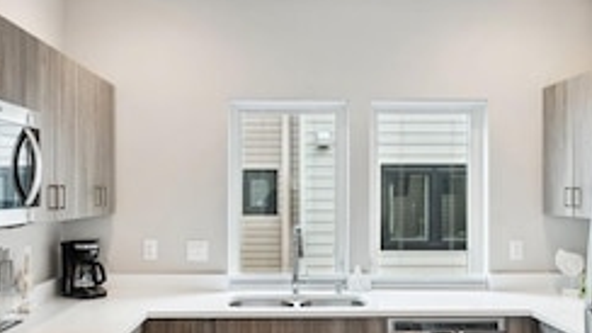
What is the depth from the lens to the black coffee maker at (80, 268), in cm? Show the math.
Edges: (82, 239), (82, 298)
Actual size parallel to the image plane ≈ 31.0 cm
Size in the image = 298 - 239 = 59 px
Focal length ≈ 690 px
Depth = focal length · actual size / size in the image = 690 · 31.0 / 59 = 362.5 cm
